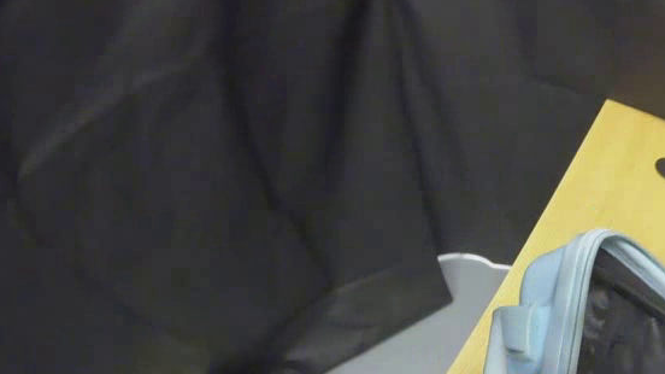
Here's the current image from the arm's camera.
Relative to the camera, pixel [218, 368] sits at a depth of 769 mm.
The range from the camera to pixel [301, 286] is 831 mm.
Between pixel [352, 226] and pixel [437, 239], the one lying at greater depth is pixel [437, 239].
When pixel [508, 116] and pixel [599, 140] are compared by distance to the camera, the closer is pixel [599, 140].
